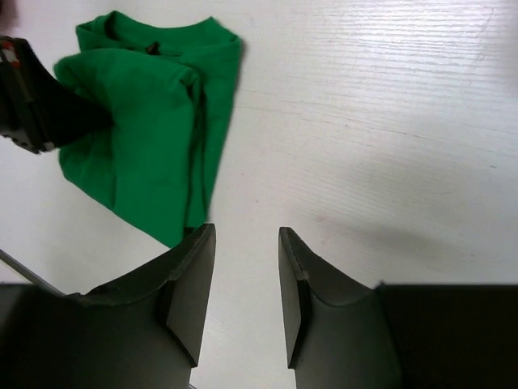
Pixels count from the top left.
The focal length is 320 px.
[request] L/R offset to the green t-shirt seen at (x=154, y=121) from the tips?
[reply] Relative to the jaws, the side-to-side position of the green t-shirt seen at (x=154, y=121) is 0.11 m to the left.
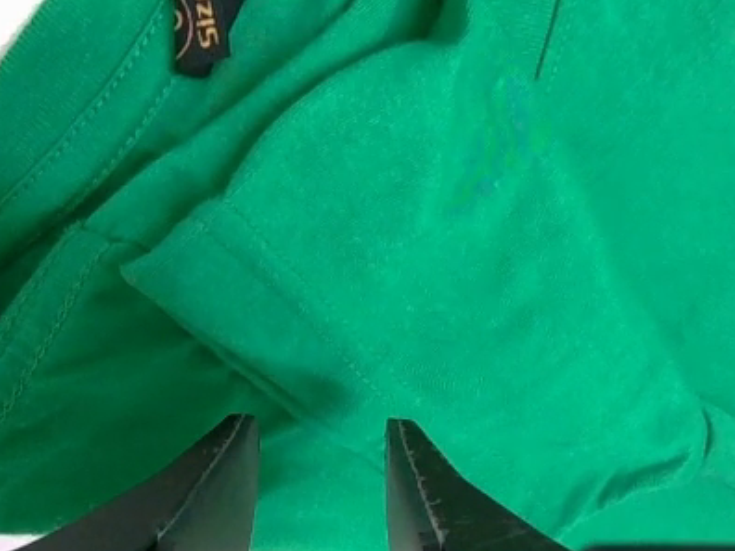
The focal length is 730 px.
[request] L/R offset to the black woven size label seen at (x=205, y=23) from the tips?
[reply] Relative to the jaws, the side-to-side position of the black woven size label seen at (x=205, y=23) is 0.02 m to the left.
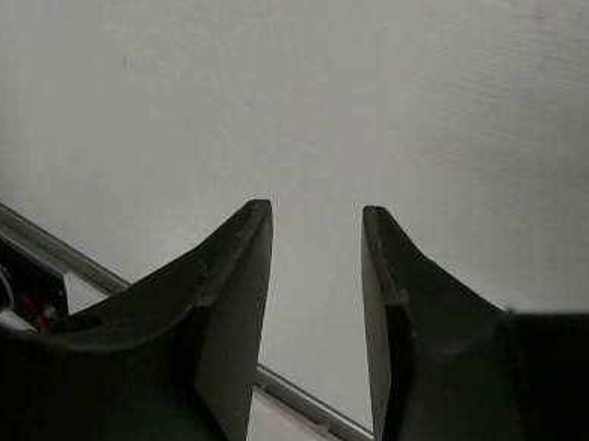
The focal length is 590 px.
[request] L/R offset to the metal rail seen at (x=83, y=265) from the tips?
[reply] Relative to the jaws, the side-to-side position of the metal rail seen at (x=83, y=265) is 0.23 m to the left.
